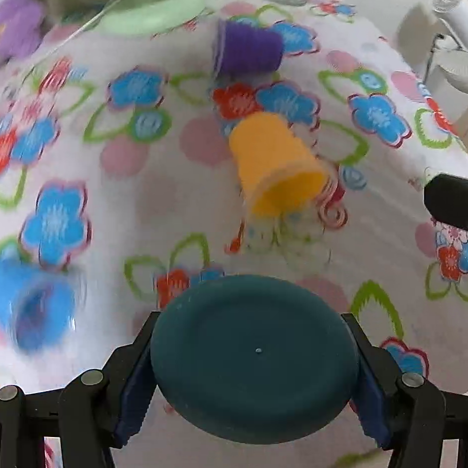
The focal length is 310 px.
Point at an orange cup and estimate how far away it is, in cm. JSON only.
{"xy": [281, 175], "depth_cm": 21.3}
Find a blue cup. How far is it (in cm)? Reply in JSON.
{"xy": [34, 311], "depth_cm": 21.9}
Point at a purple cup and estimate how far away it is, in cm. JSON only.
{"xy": [247, 49], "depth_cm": 28.2}
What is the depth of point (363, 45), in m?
0.378
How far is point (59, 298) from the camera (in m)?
0.228
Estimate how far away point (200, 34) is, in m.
0.356
